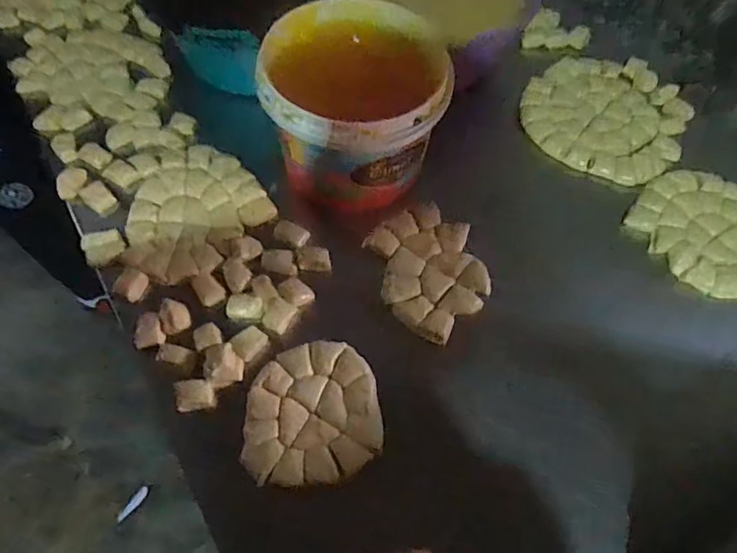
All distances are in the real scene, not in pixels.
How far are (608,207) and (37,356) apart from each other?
1.626m

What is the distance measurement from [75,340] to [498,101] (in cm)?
144.0

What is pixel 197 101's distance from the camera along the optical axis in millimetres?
774

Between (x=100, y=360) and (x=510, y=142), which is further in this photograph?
(x=100, y=360)

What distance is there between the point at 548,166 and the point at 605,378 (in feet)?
1.010

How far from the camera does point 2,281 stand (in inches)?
65.88

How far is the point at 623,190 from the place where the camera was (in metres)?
0.730

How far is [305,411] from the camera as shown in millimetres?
564

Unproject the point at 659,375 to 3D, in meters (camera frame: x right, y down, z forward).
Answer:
(0.365, 0.125, 0.650)

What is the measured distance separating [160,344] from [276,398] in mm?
155

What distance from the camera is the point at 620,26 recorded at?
117.3cm

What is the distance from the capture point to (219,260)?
2.160ft

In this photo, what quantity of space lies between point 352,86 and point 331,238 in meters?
0.206

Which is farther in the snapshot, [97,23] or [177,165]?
[97,23]

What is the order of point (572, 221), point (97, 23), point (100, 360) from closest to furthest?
point (572, 221), point (97, 23), point (100, 360)

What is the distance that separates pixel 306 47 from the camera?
65.5cm

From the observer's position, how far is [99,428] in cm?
154.6

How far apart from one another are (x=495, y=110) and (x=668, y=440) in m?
0.508

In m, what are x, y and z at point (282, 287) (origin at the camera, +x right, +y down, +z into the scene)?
(-0.104, 0.014, 0.637)

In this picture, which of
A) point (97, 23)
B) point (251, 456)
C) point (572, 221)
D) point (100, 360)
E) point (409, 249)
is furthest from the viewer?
point (100, 360)

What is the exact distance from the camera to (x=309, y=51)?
0.660m

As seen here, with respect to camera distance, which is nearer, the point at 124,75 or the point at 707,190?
the point at 707,190

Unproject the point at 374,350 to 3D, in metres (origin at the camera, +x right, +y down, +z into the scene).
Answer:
(0.009, 0.105, 0.748)
